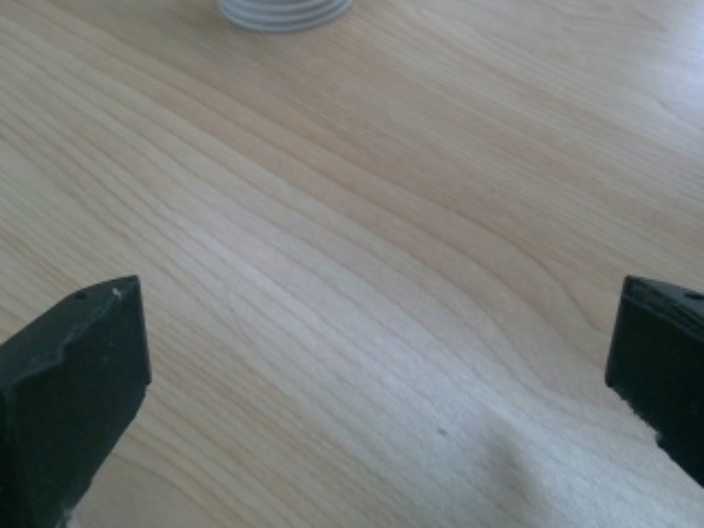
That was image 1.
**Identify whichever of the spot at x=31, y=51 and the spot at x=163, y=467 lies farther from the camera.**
spot at x=31, y=51

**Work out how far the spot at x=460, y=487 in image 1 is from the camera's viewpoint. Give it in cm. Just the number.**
12.4

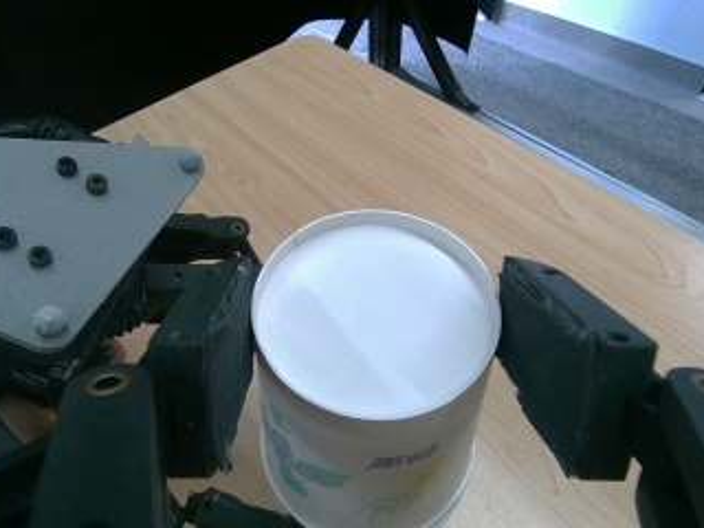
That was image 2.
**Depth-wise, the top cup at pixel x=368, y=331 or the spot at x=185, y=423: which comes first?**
spot at x=185, y=423

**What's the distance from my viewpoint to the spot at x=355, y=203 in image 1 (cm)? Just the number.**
17.2

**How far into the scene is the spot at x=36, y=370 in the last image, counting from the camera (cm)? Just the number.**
12.5

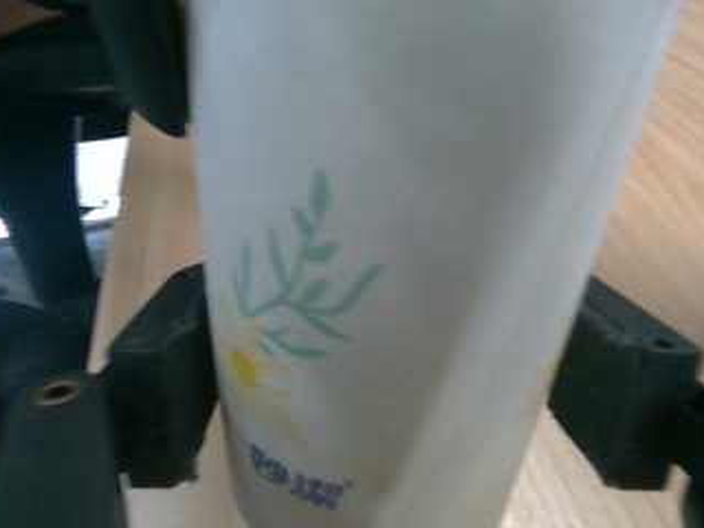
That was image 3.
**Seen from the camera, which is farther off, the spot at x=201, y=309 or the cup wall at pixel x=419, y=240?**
spot at x=201, y=309

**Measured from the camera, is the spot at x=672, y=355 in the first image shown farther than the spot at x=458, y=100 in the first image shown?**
no

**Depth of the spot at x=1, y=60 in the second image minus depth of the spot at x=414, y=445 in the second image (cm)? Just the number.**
90.8

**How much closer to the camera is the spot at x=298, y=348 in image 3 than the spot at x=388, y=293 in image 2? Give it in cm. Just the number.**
3.9

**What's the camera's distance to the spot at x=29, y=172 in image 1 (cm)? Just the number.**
18.4

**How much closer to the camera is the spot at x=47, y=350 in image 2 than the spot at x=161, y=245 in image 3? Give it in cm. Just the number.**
17.7

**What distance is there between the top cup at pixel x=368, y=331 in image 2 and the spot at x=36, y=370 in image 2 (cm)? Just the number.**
9.5

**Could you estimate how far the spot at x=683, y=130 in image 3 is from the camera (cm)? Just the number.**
32.1

